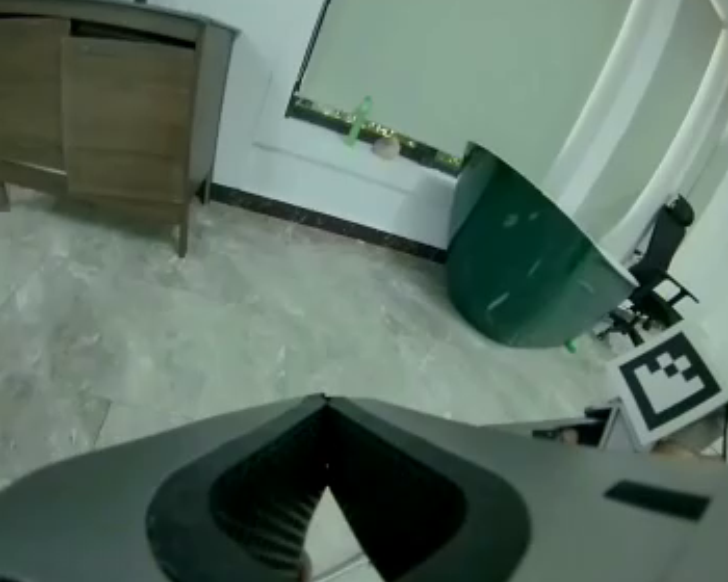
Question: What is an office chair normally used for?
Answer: An office chair is normally used for sitting, typically while working at a desk.

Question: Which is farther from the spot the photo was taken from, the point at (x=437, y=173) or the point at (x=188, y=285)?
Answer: point at (x=437, y=173)

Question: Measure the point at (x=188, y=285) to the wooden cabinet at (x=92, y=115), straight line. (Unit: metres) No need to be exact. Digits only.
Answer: 0.6

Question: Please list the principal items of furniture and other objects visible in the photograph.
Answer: Cabinet, green tub-like object, office chair, black-and-white marker, gripper.

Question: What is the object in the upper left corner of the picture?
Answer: It is a brown wooden cabinet.

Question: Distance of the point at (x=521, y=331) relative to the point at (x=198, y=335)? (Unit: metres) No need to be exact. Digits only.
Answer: 1.3

